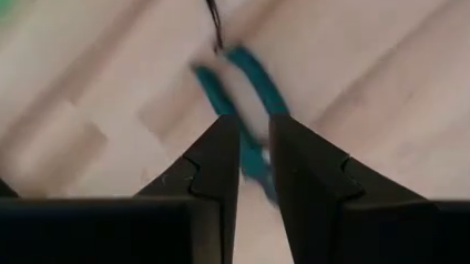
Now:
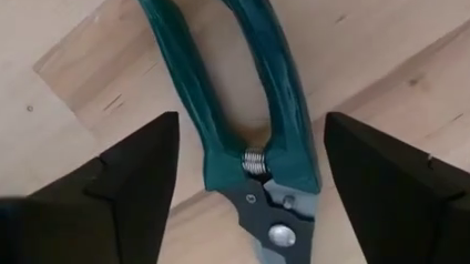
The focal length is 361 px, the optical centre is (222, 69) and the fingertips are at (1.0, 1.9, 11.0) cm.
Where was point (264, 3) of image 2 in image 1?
[262, 68]
